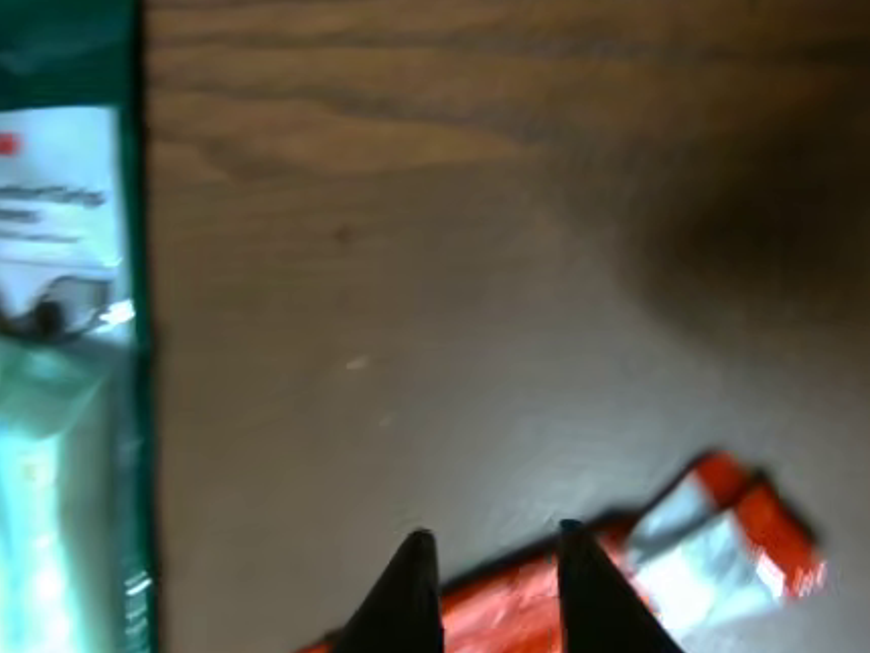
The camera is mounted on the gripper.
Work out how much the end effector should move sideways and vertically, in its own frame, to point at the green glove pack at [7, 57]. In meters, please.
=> left by 0.151 meters, up by 0.067 meters
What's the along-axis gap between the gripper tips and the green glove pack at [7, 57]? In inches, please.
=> 6.0 inches
